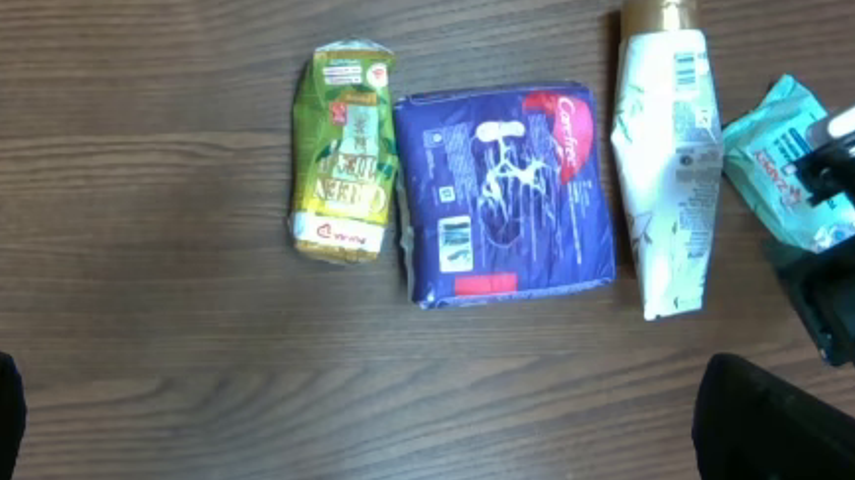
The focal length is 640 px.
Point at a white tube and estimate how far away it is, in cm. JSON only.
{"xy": [666, 128], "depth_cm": 41.3}
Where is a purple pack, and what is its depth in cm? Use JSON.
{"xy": [505, 209], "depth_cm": 37.7}
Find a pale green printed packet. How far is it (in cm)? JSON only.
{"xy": [767, 142], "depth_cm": 42.4}
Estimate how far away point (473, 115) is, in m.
0.382
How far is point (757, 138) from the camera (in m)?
0.426
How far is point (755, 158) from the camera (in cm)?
42.3
